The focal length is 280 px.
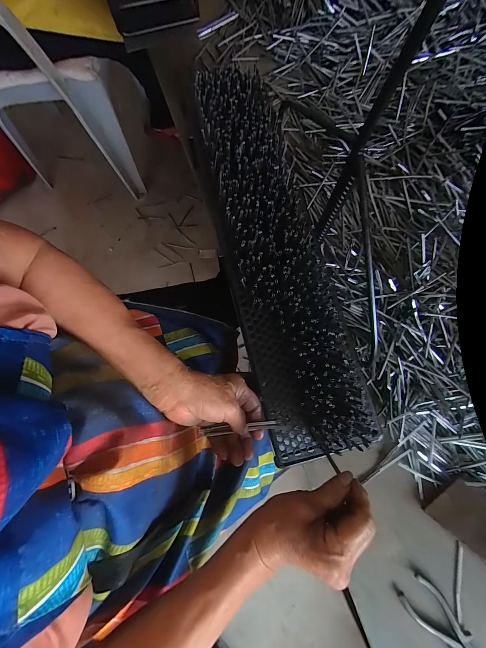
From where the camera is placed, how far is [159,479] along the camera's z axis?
292 millimetres

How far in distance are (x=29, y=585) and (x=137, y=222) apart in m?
1.073

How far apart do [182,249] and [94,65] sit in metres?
0.516

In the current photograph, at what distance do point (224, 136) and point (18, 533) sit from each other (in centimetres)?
47.6

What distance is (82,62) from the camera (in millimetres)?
662

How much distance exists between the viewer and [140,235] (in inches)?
41.38

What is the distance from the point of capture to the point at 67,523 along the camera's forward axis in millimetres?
183

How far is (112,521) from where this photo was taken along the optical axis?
0.241 meters

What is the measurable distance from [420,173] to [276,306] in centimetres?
38.3

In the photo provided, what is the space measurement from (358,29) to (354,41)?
0.021m

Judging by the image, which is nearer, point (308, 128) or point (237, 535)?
point (237, 535)

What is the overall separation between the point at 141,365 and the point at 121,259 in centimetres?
85.7

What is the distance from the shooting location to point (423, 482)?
1.435 ft

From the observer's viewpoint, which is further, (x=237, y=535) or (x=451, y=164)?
(x=451, y=164)

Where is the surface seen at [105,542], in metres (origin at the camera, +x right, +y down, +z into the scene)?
(-0.123, 0.196, 0.253)

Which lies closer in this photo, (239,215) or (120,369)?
(120,369)

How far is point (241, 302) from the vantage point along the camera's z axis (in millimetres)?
408

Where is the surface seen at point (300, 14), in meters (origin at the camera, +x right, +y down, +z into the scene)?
(0.118, -0.631, 0.576)

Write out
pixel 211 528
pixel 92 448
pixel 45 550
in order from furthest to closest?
pixel 211 528 → pixel 92 448 → pixel 45 550

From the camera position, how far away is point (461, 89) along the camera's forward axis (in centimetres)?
53.1

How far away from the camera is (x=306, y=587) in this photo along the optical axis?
2.707ft

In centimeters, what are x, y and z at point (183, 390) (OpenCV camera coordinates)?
(-6.2, 6.9, 29.4)

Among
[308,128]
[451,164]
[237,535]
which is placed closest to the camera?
[237,535]
